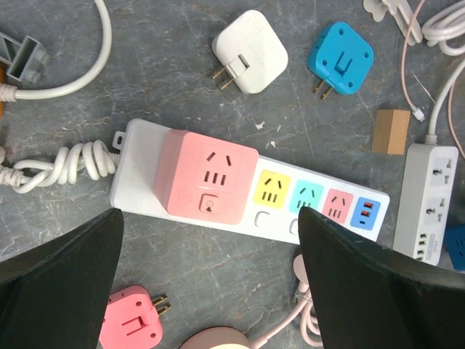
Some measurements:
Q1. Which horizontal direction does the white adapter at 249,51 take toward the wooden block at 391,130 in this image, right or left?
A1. right

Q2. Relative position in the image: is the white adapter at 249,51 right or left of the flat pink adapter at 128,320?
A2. right

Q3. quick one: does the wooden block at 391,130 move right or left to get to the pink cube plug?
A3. left

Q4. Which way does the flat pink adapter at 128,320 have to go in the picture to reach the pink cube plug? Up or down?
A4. up

